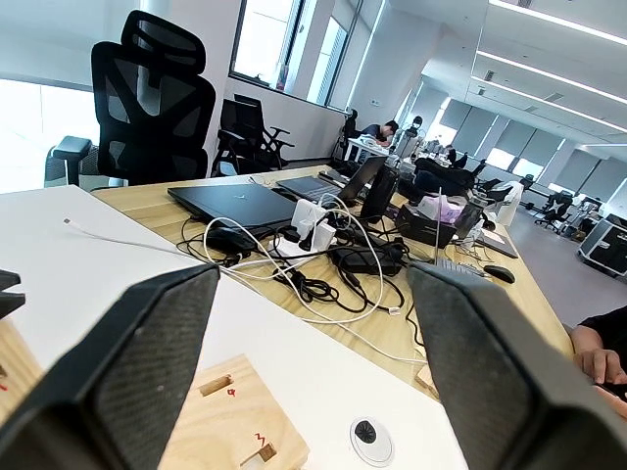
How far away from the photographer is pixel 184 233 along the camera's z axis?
63.3 centimetres

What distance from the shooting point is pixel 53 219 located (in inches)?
20.30

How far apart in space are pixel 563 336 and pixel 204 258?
98.8cm

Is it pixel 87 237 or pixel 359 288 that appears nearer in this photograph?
pixel 87 237

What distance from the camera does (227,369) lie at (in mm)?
350

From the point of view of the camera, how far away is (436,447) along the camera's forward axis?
38.8 centimetres

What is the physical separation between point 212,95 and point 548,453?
1.686m

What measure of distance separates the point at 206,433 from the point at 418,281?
0.933 feet

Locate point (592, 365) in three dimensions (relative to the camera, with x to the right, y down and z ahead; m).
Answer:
(0.616, 0.250, 0.650)

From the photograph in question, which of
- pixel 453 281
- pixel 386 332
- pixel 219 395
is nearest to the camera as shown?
pixel 453 281

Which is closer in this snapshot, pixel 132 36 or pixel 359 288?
pixel 359 288

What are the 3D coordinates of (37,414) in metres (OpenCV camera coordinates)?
(-0.042, 0.025, 0.045)

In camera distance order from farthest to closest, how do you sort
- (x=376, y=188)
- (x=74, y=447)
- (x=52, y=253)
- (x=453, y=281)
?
1. (x=376, y=188)
2. (x=52, y=253)
3. (x=453, y=281)
4. (x=74, y=447)

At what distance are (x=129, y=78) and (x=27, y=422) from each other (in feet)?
5.224

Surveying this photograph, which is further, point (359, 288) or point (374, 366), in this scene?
point (359, 288)

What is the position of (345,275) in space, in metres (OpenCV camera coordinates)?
(0.078, 0.055, 0.714)

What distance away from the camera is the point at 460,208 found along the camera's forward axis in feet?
4.036

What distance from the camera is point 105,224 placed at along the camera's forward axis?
55.5cm

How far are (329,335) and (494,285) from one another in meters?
0.464

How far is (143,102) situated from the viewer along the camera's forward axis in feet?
4.418

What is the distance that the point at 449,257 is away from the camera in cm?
110.7

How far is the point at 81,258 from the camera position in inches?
18.20

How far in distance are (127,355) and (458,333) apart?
0.074 metres
